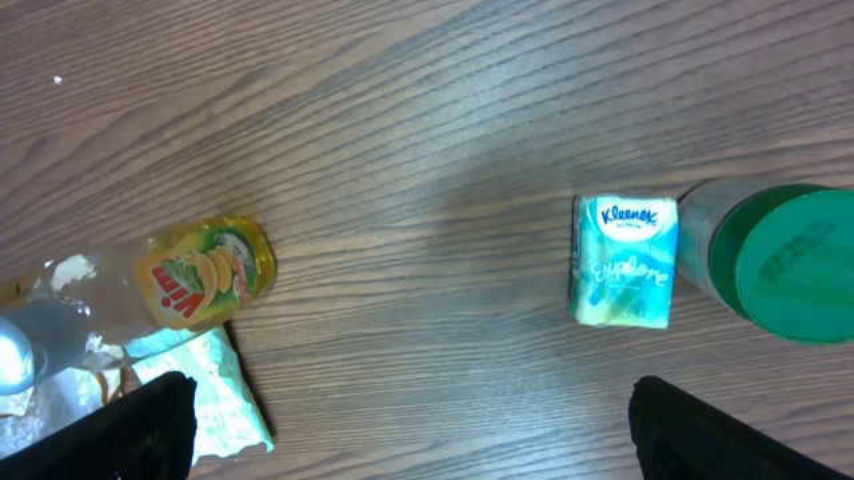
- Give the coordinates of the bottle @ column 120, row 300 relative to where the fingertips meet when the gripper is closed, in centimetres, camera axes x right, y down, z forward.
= [-13.2, -0.7, 9.3]
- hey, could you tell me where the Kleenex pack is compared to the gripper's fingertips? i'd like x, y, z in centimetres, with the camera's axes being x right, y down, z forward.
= [11.4, -4.1, 14.4]
